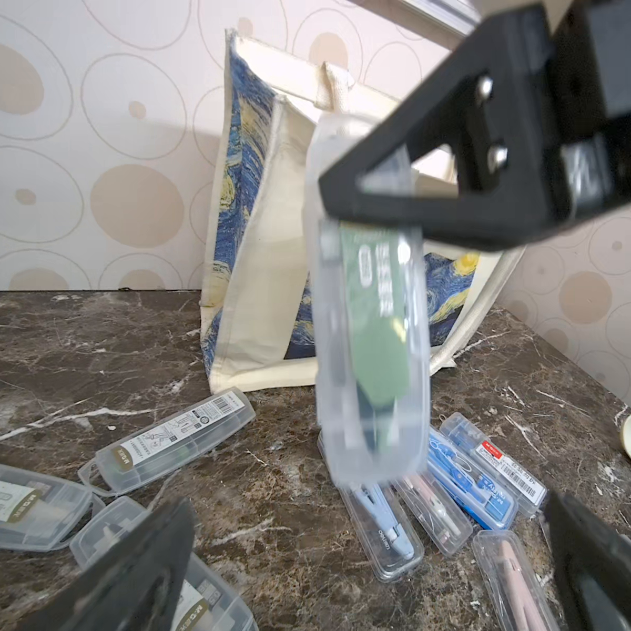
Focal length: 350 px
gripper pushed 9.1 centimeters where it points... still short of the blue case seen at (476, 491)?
yes
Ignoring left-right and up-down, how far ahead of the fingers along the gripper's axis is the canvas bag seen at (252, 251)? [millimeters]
209 millimeters more.
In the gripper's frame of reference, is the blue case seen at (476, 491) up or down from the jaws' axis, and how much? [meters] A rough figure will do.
Go 0.23 meters down.
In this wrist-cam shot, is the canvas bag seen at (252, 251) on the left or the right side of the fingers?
The canvas bag seen at (252, 251)? left.
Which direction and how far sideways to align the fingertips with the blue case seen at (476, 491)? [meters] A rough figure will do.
0.11 meters right.
